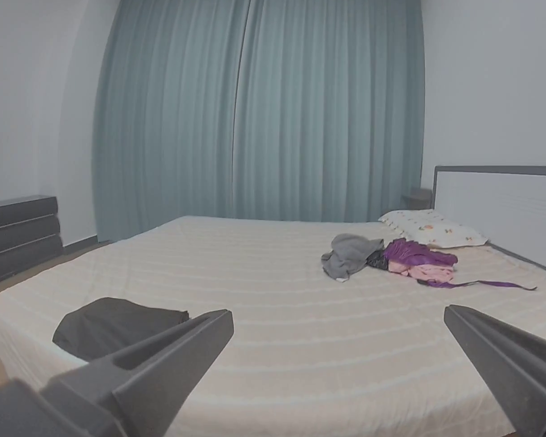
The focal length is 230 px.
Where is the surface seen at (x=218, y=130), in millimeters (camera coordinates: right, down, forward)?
(-495, -748, 1986)

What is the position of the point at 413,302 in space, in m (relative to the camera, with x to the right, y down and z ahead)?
(0.400, 0.261, 0.588)

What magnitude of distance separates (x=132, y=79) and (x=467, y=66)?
9.603ft

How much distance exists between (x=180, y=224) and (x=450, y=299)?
63.04 inches

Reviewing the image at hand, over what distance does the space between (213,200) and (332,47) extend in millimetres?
1727

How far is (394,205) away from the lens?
6.253 ft

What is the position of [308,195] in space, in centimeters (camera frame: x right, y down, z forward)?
(29.9, -19.9, 198.5)

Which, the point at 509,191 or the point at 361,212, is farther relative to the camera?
the point at 361,212

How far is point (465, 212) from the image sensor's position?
111.0 centimetres

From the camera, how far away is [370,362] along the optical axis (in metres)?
0.408

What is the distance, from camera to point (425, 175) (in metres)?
1.717

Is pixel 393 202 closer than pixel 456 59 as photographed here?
No

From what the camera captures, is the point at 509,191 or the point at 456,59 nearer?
the point at 509,191

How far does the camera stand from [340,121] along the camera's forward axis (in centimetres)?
181.3

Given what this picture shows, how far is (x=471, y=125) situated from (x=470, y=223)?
632 mm

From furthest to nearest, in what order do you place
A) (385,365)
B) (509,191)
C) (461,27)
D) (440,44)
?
(440,44) > (461,27) > (509,191) > (385,365)

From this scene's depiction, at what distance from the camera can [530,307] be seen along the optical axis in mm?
397

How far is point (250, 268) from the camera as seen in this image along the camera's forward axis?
91.2 centimetres

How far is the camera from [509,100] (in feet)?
2.253

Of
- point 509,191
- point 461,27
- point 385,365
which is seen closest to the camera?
point 385,365

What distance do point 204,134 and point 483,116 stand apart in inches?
84.00

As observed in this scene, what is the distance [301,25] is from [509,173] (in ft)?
6.690

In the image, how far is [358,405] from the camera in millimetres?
323
